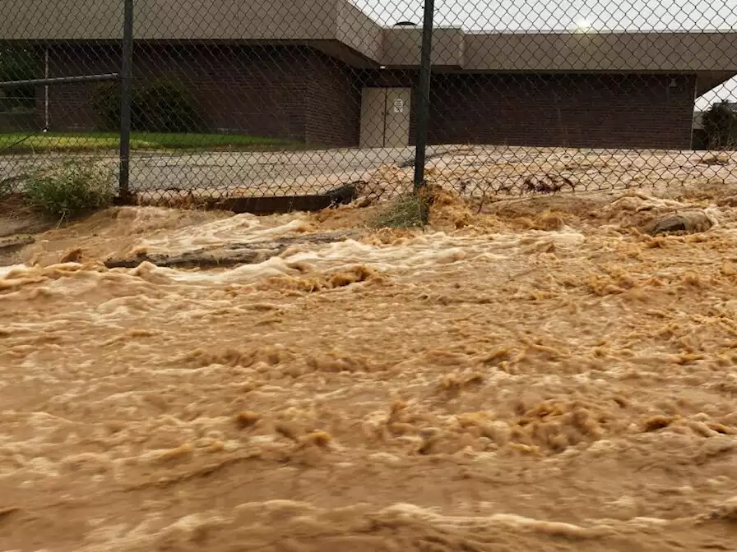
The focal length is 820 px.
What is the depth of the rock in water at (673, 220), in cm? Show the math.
Edges: (640, 227), (715, 219)
Physical size ≈ 38.4 cm
Size in the image = √((715 − 640)² + (227 − 219)²) = 75 px
Depth = focal length × physical size / size in the image = 820 × 38.4 / 75 = 419.8 cm
